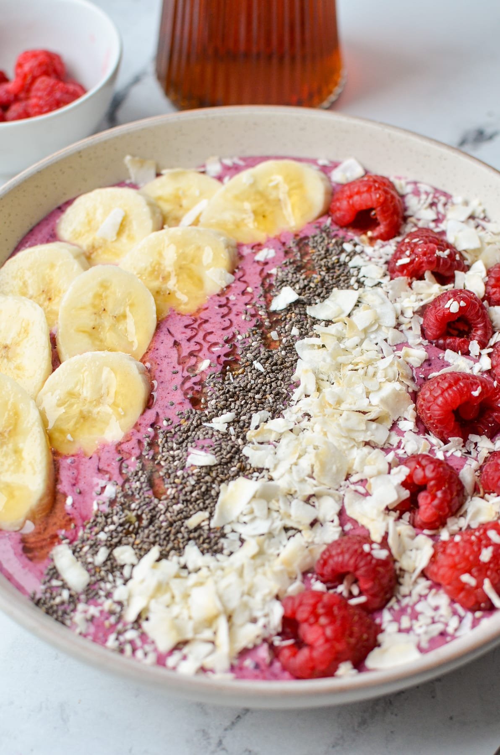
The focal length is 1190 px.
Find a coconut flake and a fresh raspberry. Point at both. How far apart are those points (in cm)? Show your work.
Coconut flake: at (334, 305), depth ~ 32.2 cm
Fresh raspberry: at (324, 634), depth ~ 25.8 cm
Gap across the image ~ 7.5 cm
Depth gap = 32.2 - 25.8 = 6.4 cm
Straight-line distance = sqrt(gap across the image**2 + depth gap**2) = sqrt(7.5**2 + 6.4**2) = 9.9 cm
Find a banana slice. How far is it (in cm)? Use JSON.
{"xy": [267, 201], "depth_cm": 34.7}
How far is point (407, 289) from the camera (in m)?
0.33
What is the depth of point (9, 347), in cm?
31.3
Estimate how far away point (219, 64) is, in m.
0.38
